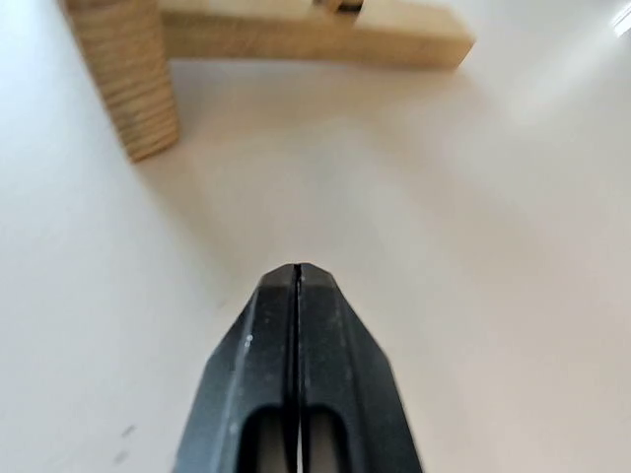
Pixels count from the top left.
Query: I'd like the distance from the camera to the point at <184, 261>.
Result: The distance from the camera to the point at <184, 261> comes out to 4.7 inches.
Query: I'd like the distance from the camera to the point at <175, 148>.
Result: The distance from the camera to the point at <175, 148> comes out to 5.5 inches.
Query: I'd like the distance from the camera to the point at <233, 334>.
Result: The distance from the camera to the point at <233, 334> comes out to 2.6 inches.
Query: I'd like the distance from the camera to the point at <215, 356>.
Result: The distance from the camera to the point at <215, 356> comes out to 2.5 inches.
